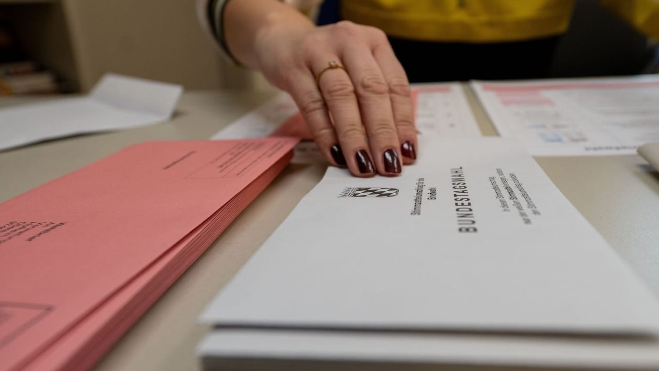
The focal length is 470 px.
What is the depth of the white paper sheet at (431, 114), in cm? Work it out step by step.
Edge pixels: (213, 135), (479, 131)
Actual span ~ 34.4 cm
Span in pixels = sqrt((479 - 213)**2 + (135 - 131)**2) = 266 px
Distance = focal length * actual span / span in pixels = 470 * 34.4 / 266 = 60.8 cm
